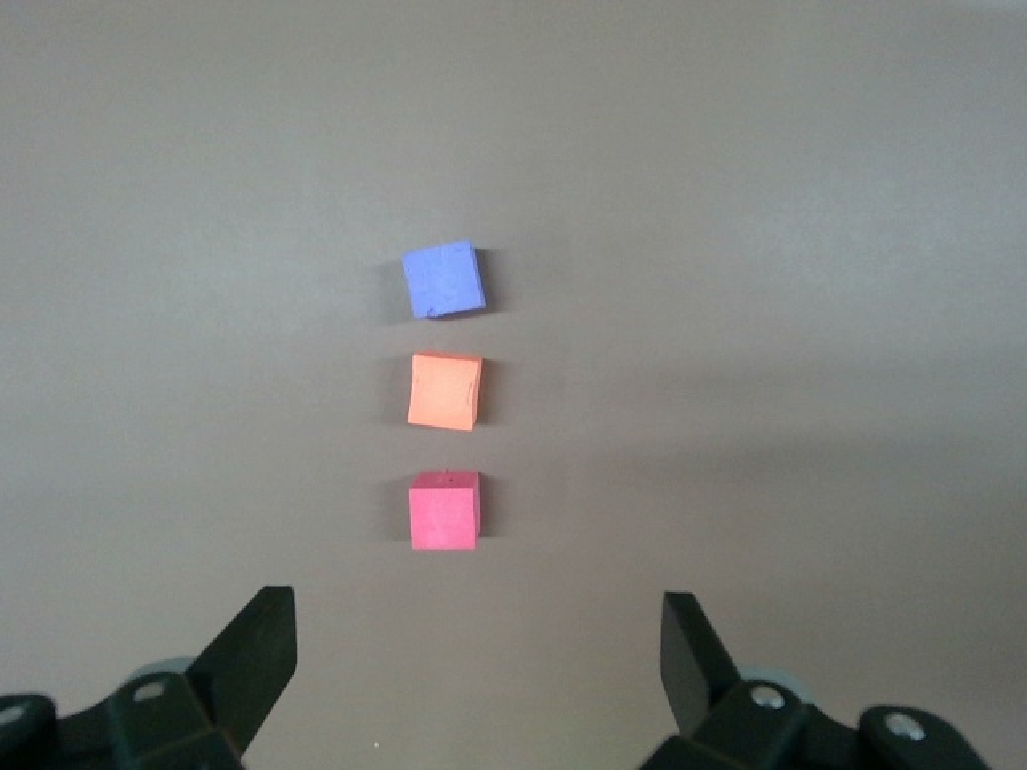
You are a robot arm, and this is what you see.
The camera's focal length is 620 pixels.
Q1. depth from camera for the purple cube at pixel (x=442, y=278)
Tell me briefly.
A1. 0.55 metres, roughly.

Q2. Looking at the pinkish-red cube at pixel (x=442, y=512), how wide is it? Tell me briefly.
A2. Best guess: 0.07 metres.

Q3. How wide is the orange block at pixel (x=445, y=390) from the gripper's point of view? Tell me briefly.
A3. About 0.06 metres across.

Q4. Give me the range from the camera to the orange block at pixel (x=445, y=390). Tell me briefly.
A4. It's roughly 0.56 metres from the lens.

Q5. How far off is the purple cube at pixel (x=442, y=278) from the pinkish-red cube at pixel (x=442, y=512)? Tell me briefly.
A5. It's about 0.21 metres.

